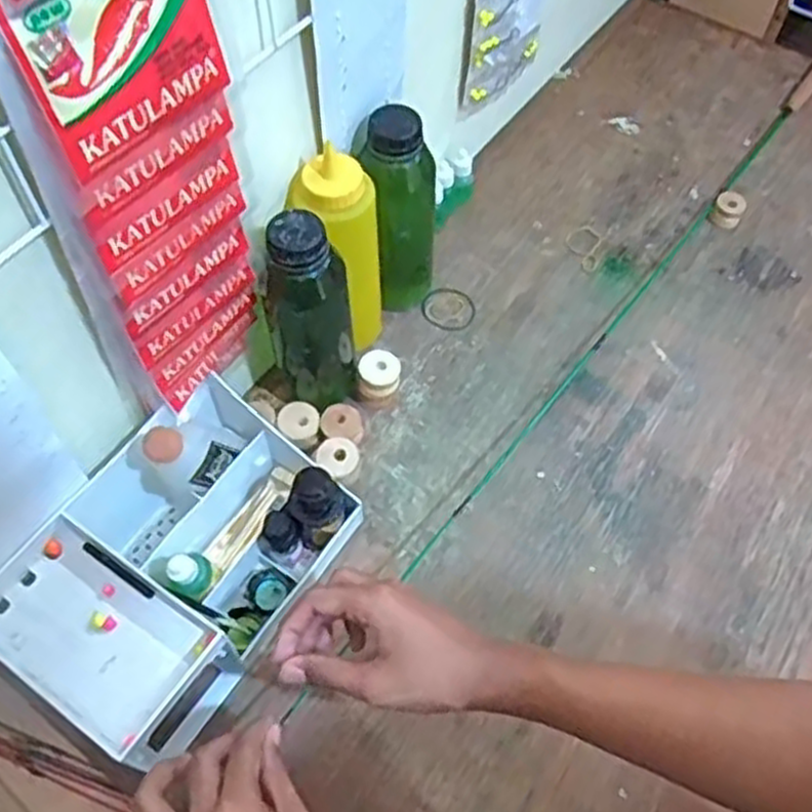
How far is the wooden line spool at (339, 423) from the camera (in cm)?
67.2
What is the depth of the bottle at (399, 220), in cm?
67.4
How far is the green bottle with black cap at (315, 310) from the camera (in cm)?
62.1
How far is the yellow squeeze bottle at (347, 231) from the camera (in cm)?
64.3
